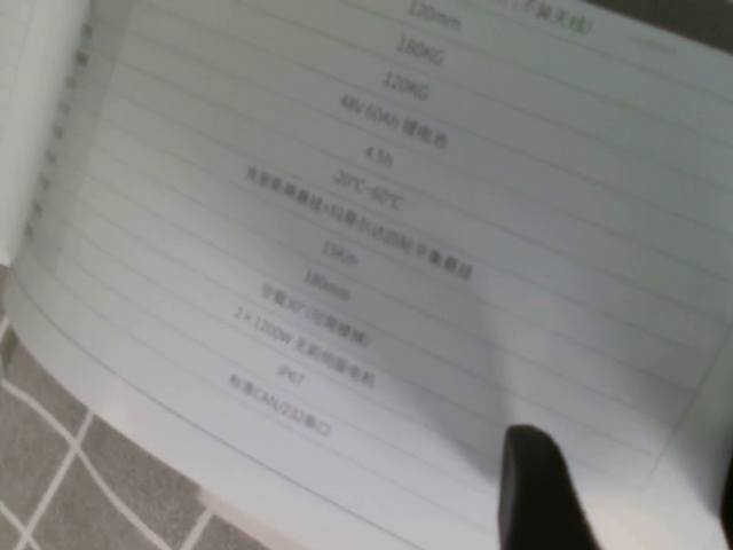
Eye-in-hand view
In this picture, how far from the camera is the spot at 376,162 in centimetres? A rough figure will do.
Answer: around 14 cm
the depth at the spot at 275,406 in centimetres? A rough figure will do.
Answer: around 15 cm
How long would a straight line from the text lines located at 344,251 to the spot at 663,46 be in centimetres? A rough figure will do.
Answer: around 7 cm
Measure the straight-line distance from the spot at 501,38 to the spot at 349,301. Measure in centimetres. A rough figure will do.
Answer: around 6 cm
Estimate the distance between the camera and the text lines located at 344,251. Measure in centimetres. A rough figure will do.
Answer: around 14 cm
